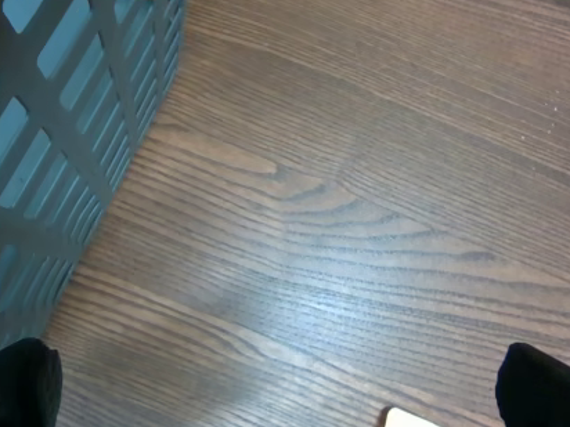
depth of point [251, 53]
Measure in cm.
Roughly 36.2 centimeters from the viewpoint.
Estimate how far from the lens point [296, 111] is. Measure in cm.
Close to 35.8 centimeters.
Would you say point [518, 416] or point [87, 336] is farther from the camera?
Point [87, 336] sits farther back.
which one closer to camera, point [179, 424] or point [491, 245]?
Point [179, 424] is closer to the camera.
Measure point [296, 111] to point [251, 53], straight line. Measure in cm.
Straight line: 6.1 centimeters.
